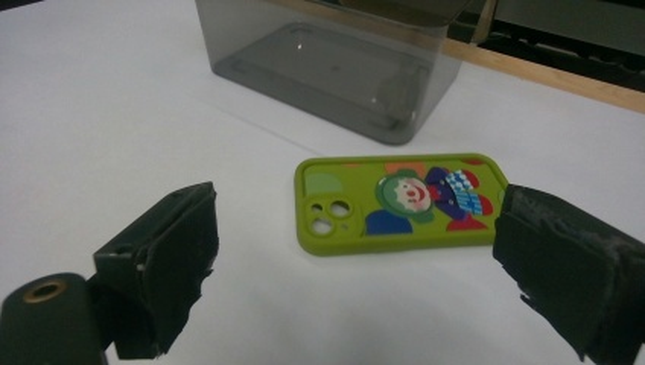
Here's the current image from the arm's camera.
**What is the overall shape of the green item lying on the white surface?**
rectangle with rounded corners

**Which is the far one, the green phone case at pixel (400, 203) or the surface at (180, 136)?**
The surface at (180, 136).

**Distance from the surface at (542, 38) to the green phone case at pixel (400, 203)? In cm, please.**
About 158.0 cm.

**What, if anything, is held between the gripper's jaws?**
nothing

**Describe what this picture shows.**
A gripper's two dark jaws are open over a white surface where a green phone case with a colourful cartoon clown lies in front of a clear plastic bin.

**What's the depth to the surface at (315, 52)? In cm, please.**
About 25.4 cm.

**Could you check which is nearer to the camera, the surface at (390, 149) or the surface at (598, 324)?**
The surface at (598, 324).

